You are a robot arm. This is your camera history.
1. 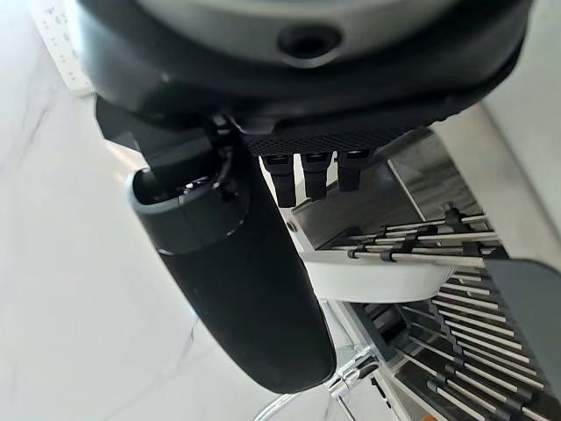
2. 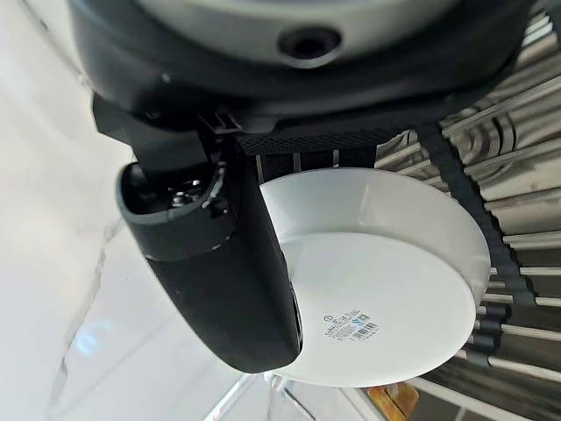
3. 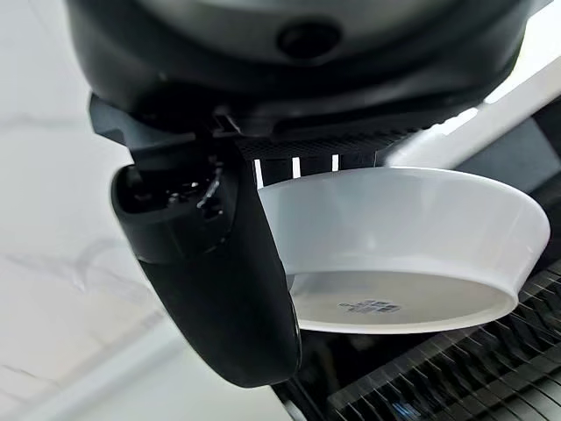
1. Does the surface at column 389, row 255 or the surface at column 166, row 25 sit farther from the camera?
The surface at column 389, row 255.
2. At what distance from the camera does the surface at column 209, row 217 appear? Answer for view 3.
2 inches.
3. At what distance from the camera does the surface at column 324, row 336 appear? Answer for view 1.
3 inches.
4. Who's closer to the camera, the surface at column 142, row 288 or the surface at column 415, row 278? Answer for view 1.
The surface at column 415, row 278.
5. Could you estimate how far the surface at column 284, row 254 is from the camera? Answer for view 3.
4 inches.
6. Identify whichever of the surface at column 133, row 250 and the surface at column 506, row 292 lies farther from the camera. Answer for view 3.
The surface at column 506, row 292.
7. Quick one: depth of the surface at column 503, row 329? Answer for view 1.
10 inches.
